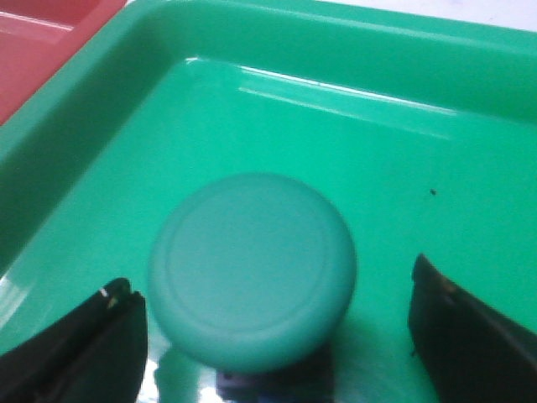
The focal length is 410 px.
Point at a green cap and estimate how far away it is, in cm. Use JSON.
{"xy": [251, 269], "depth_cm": 7.2}
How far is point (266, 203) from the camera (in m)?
0.080
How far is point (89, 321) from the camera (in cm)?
8.9
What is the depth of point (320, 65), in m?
0.198
